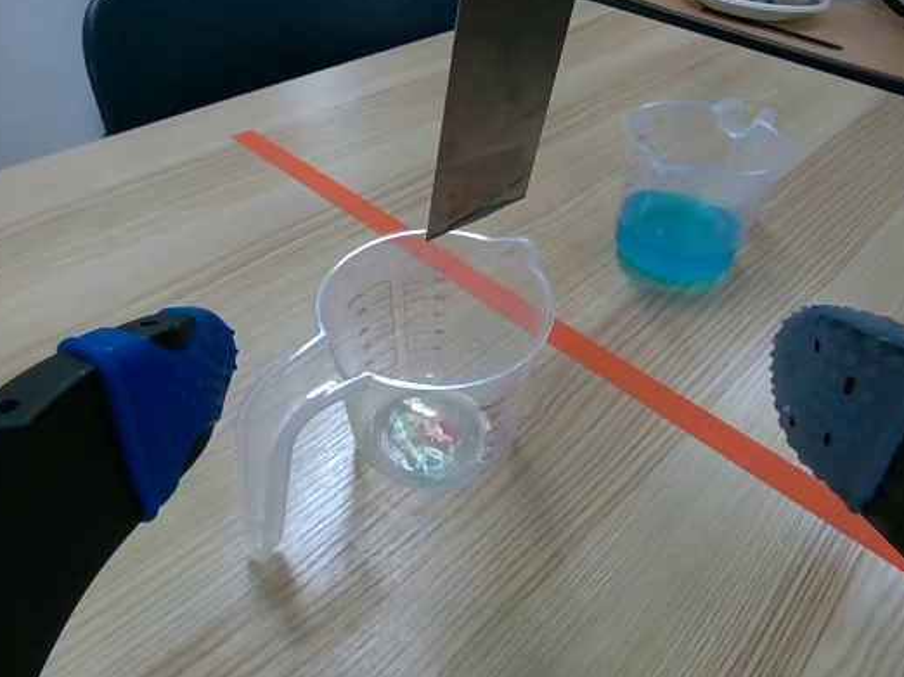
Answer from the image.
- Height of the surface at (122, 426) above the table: 0.188 meters
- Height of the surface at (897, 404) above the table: 0.202 meters
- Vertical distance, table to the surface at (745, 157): 0.062 meters
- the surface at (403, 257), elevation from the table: 0.077 meters
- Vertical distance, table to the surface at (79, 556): 0.179 meters
